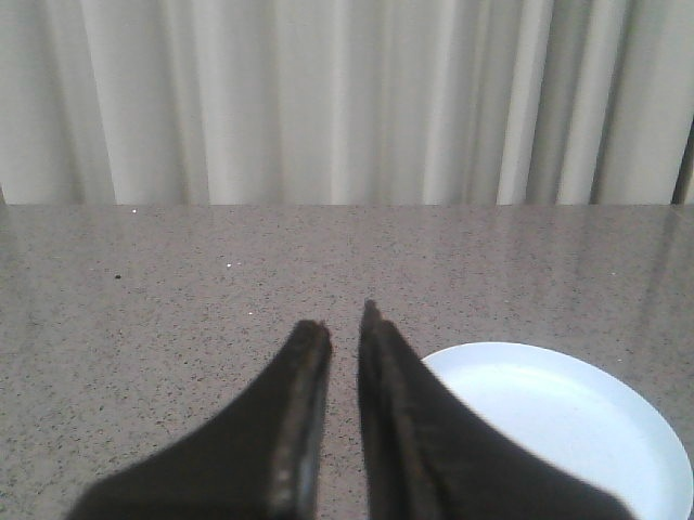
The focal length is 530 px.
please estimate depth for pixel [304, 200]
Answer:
760 mm
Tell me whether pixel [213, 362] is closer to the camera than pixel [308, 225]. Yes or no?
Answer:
yes
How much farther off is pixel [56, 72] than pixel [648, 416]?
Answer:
346 mm
